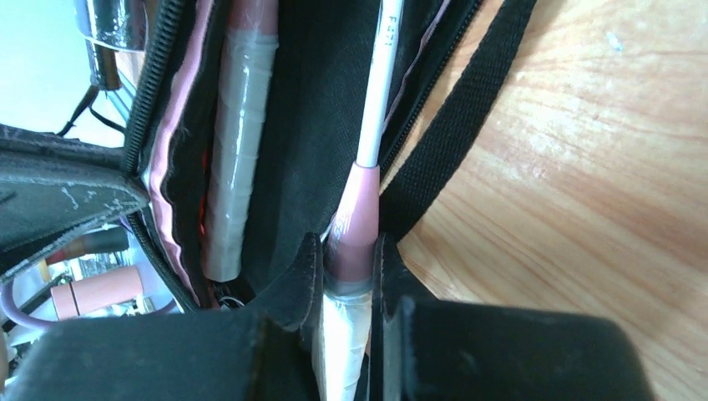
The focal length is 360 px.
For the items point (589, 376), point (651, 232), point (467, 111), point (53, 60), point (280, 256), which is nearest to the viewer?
point (589, 376)

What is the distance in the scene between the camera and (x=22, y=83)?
1.630 feet

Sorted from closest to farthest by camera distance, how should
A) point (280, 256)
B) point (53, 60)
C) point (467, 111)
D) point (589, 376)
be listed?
point (589, 376)
point (467, 111)
point (280, 256)
point (53, 60)

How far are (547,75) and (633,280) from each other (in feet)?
0.19

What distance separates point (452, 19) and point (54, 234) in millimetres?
150

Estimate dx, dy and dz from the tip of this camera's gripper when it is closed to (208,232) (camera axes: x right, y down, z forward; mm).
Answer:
(-69, 0, 38)

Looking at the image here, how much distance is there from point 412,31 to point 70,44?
59.7 cm

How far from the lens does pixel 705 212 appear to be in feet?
0.25

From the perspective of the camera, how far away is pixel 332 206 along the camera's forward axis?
16.6 cm

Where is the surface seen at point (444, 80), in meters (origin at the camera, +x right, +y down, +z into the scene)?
(0.031, -0.039, 0.117)

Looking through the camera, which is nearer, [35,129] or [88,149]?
[88,149]

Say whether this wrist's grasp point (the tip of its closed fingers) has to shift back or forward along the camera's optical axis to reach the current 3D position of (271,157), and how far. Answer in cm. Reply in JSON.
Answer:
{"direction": "forward", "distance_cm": 3.8}

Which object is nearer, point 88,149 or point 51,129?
point 88,149

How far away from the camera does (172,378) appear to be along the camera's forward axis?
0.107 feet

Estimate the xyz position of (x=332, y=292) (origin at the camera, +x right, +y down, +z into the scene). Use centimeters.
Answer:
(-0.7, 3.6, 13.8)

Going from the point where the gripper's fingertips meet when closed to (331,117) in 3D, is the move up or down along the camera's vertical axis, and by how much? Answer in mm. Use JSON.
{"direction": "up", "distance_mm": 53}

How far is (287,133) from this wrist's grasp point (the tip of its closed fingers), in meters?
0.06

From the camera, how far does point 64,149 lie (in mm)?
111

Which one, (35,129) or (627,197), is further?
(35,129)

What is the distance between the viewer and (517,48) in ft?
0.32

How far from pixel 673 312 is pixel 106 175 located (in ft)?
0.52

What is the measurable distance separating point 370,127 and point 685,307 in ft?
0.31

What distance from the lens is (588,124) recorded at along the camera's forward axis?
89 mm

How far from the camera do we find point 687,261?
81mm

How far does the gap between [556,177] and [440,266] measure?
0.05 metres

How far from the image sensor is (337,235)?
5.13 inches

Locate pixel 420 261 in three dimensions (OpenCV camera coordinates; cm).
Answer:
(2.8, 2.5, 14.2)
